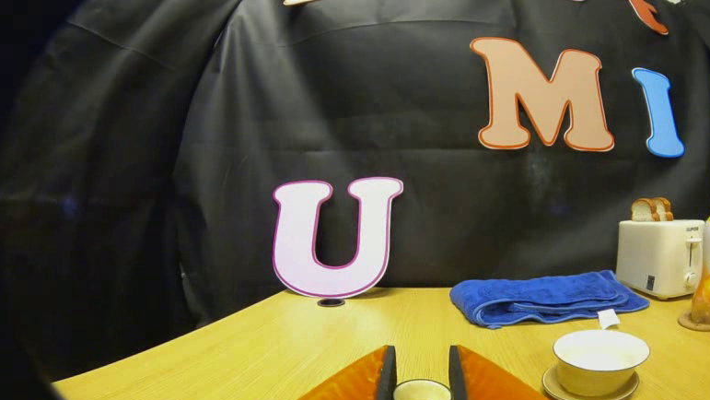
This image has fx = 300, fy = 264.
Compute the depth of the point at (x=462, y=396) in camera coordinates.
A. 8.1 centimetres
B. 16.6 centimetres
A.
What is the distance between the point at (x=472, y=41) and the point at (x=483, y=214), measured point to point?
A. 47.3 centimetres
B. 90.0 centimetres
A.
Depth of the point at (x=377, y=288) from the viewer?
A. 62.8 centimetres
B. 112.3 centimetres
A.
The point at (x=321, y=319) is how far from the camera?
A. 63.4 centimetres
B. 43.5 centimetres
B.
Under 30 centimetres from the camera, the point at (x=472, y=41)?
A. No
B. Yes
A.
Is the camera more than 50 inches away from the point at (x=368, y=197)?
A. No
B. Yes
A.
